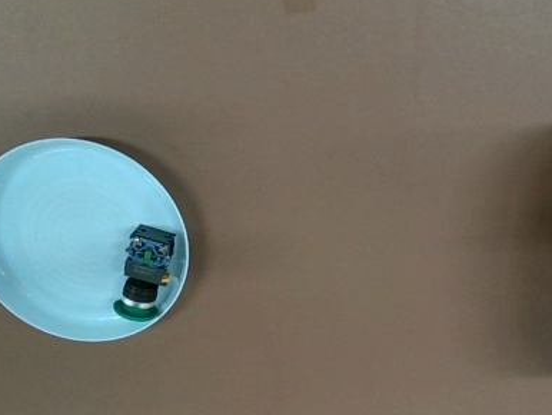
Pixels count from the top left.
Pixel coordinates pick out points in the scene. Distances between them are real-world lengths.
* **measured distance the spot at (492, 169) to the spot at (541, 355):** 8.0in
* **measured depth of the spot at (515, 158):** 18.4in
* **sensor-to-spot at (541, 355) distance:** 20.6in
* **sensor-to-spot at (492, 169) distance:** 18.6in
* **the spot at (239, 375) distance from the spot at (311, 152):** 9.1in
* **the spot at (239, 375) distance to camera:** 21.3in
